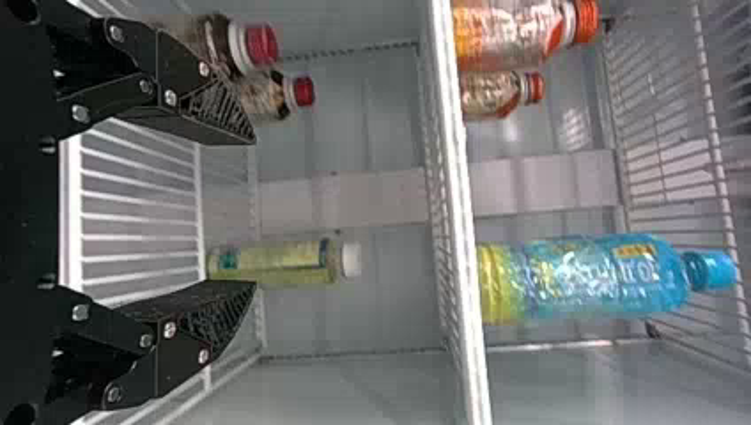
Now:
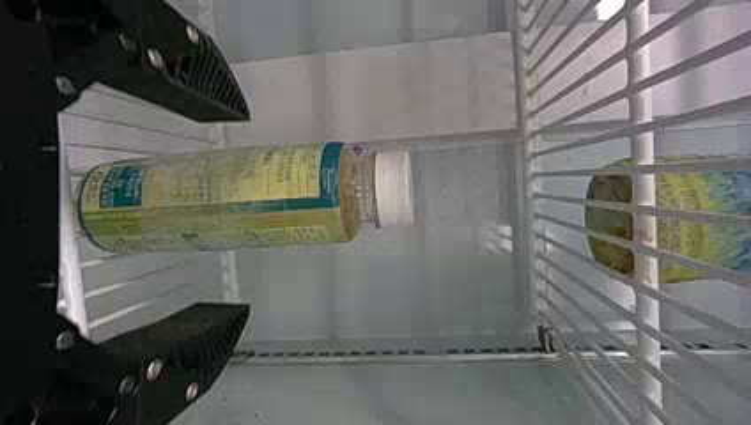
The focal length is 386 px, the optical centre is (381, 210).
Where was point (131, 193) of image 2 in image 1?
[233, 262]
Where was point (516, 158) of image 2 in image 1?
[431, 236]
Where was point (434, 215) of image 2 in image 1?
[385, 270]
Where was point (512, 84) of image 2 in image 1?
[425, 196]
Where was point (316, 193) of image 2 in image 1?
[317, 263]
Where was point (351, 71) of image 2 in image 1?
[335, 188]
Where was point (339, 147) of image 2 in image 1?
[327, 242]
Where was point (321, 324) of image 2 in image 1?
[316, 340]
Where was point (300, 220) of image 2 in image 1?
[309, 274]
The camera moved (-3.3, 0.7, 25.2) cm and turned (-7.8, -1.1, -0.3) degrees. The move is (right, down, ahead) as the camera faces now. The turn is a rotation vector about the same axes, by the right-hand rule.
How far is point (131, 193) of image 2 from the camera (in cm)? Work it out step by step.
In image 1: (233, 262)
Lens distortion: small
Corrected for the turn = (233, 262) rotated by (7.8, 1.1, 0.3) degrees = (243, 208)
Disparity in x = 243 - 131 = 112 px
Pixels from centre = 243 - 381 = -138 px
Depth = (focal length * move right - pixels from centre * move ahead) / disparity = (386 * (-3.3) - (-138) * 25.2) / 112 = (-1273.8 - (-3477.6)) / 112 = 2203.8 / 112 = 19.7 cm
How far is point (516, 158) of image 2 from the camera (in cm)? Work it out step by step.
In image 1: (431, 236)
Lens distortion: small
Corrected for the turn = (431, 236) rotated by (7.8, 1.1, 0.3) degrees = (439, 184)
Disparity in x = 439 - 516 = -77 px
Pixels from centre = 439 - 381 = 58 px
Depth = (focal length * move right - pixels from centre * move ahead) / disparity = (386 * (-3.3) - 58 * 25.2) / (-77) = (-1273.8 - 1461.6) / (-77) = -2735.4 / (-77) = 35.5 cm
